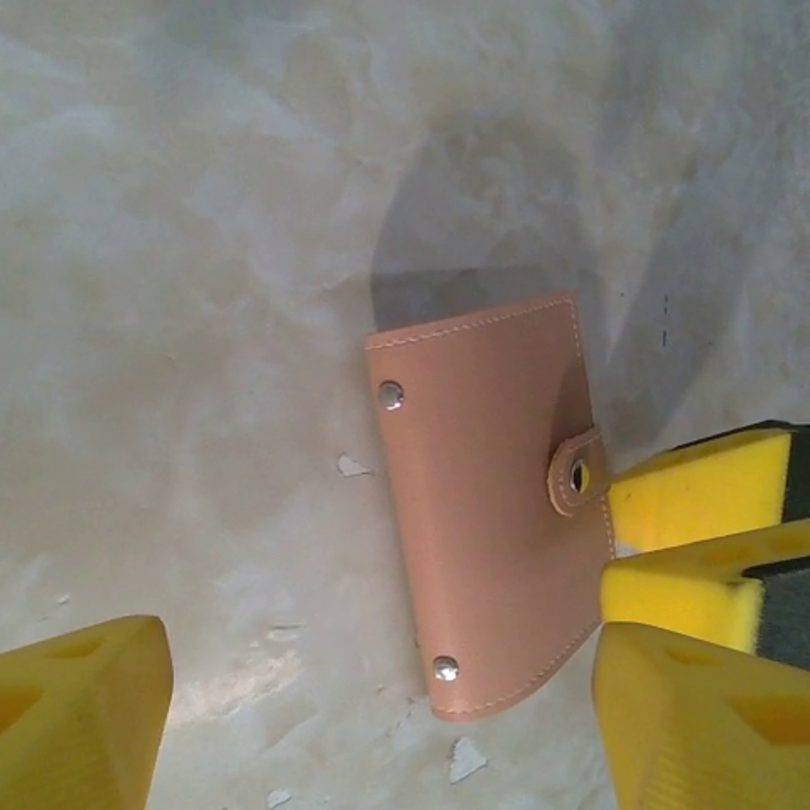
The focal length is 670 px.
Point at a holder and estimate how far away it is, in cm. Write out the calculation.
Position in the image: (498, 507)
Opposite edges: (468, 314), (536, 689)
Span in pixels = sqrt((536 - 468)^2 + (689 - 314)^2) = 381 px
Actual span ≈ 10.5 cm
Depth = focal length * actual span / span in pixels = 670 * 10.5 / 381 = 18.5 cm
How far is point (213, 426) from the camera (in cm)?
14.9
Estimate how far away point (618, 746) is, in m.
0.087
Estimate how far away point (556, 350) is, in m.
0.194
